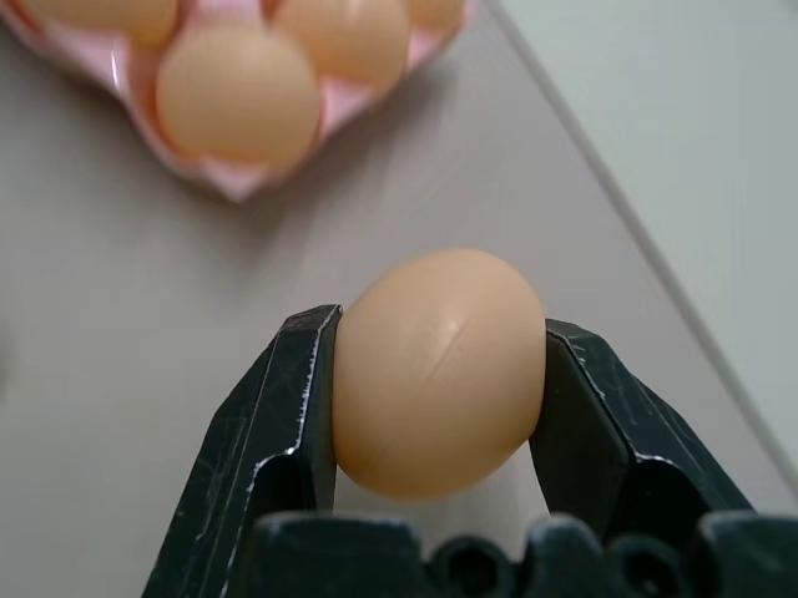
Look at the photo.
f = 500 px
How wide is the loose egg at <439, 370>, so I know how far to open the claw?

0.035 meters

